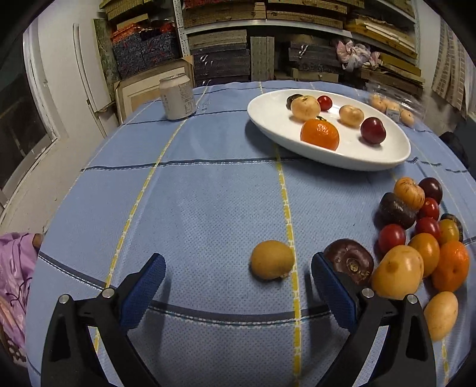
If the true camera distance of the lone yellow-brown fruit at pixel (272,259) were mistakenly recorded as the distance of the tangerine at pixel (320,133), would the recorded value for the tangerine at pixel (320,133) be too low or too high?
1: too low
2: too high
1: too low
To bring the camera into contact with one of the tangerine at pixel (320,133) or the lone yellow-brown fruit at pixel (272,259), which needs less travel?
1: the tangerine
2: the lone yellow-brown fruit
2: the lone yellow-brown fruit
